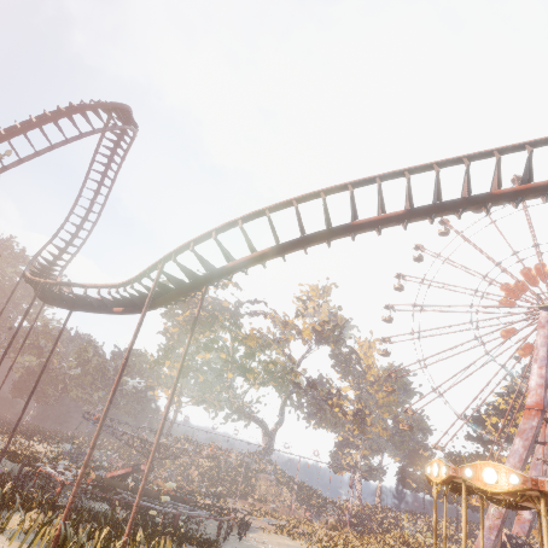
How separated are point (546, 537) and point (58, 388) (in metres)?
86.5

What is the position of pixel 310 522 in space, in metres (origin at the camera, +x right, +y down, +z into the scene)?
(3.64, 25.44, 40.68)

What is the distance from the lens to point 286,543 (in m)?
24.3

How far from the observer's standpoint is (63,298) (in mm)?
20071

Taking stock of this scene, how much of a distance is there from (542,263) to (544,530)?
49.4 m

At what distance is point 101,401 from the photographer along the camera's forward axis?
77232mm

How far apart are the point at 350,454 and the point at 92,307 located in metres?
73.2

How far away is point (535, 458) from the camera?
4467 cm

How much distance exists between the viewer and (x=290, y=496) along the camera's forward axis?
48.8 m

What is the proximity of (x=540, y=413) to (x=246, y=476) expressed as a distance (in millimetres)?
33321

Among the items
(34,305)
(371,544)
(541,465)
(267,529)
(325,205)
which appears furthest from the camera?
(34,305)

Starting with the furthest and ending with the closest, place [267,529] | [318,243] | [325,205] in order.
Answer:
1. [267,529]
2. [318,243]
3. [325,205]

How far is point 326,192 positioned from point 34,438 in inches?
1473

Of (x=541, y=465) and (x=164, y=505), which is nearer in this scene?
(x=164, y=505)

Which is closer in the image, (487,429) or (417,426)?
(487,429)

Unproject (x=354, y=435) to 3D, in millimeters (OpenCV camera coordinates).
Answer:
(16154, 32907, 81334)

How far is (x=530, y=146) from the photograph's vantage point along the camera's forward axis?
41.1 feet

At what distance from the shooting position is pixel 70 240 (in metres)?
31.2

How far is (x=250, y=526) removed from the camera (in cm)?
2632

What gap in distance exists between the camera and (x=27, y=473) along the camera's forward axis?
69.9 ft

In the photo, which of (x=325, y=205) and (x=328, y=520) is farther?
(x=328, y=520)

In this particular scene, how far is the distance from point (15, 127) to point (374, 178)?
20.1 meters

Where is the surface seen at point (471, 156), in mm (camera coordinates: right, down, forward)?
(6202, -3748, 12627)
